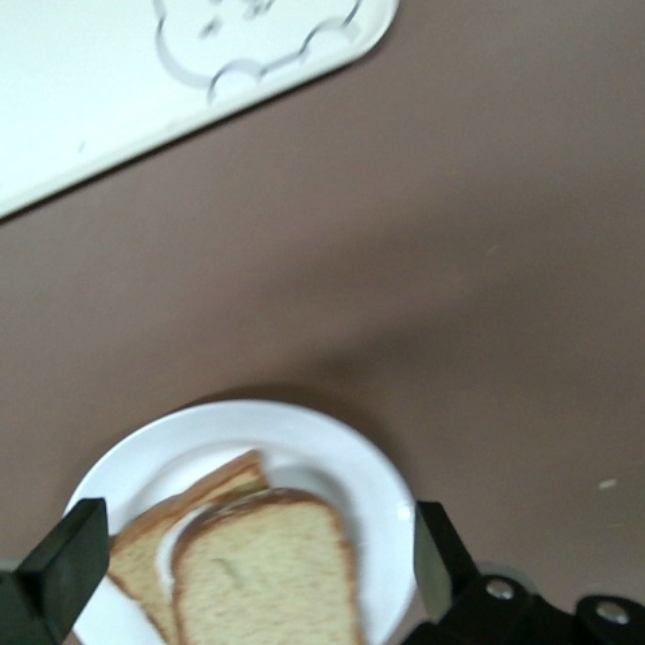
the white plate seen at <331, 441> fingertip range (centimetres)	16
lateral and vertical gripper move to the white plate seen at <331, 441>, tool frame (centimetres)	3 right; 3 down
